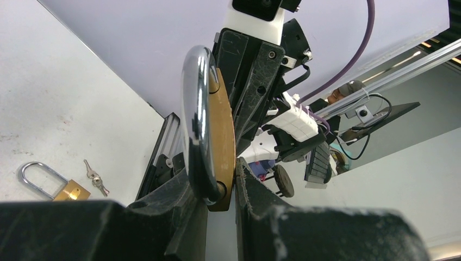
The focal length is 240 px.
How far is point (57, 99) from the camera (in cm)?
50.1
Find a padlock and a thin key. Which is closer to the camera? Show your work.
Padlock: pixel (72, 192), depth ≈ 42.4 cm
Thin key: pixel (92, 174), depth ≈ 48.7 cm
Compare the depths: 42.4 < 48.7
Answer: padlock
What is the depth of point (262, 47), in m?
0.205
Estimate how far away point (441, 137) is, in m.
2.381
